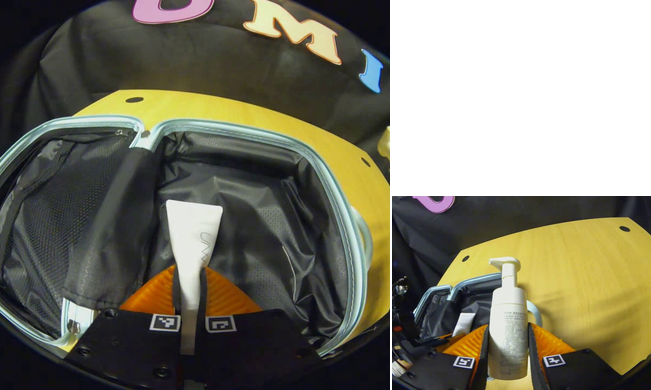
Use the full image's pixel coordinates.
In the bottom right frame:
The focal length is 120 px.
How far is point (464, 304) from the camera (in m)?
0.390
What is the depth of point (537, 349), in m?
0.084
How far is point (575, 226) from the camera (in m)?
0.475
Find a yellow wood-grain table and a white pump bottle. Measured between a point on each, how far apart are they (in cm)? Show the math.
Yellow wood-grain table: pixel (598, 280), depth ≈ 26.3 cm
White pump bottle: pixel (508, 324), depth ≈ 11.7 cm
Offset across the image ≈ 25.4 cm
Depth offset = 26.3 − 11.7 = 14.6 cm
Total distance = √(offset across the image² + depth offset²) = √(25.4² + 14.6²) = 29.3 cm
